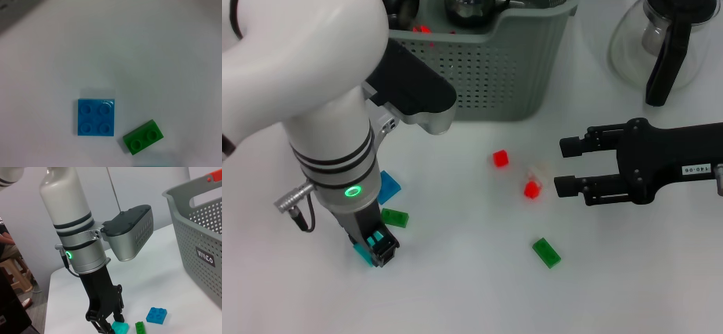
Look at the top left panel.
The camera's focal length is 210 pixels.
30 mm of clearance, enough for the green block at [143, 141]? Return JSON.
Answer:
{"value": true}
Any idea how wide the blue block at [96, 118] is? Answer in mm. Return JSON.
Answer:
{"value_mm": 31}
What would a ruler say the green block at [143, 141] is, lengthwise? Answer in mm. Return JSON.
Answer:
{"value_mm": 31}
